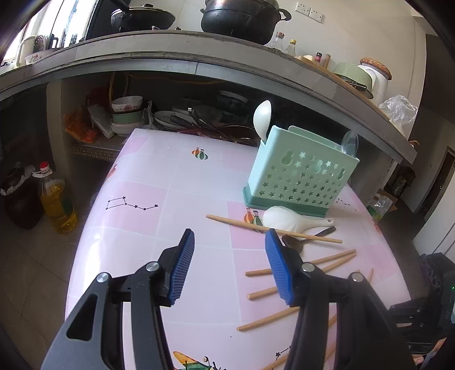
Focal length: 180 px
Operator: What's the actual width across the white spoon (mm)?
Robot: 26 millimeters
